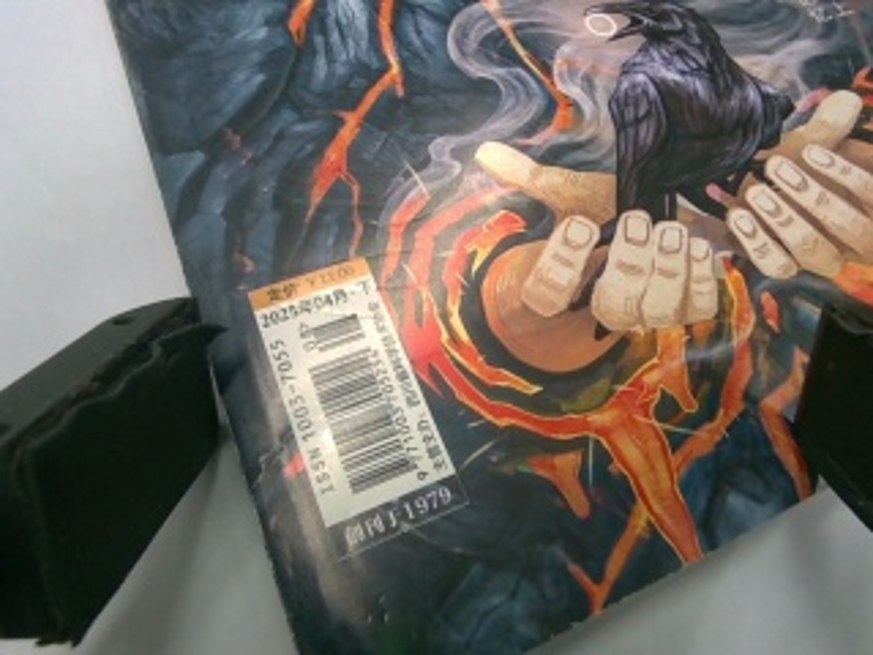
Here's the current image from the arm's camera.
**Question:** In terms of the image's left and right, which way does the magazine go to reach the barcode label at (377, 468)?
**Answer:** left

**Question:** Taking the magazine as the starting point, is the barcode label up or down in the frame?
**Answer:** down

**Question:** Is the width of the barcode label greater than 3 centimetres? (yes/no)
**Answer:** no

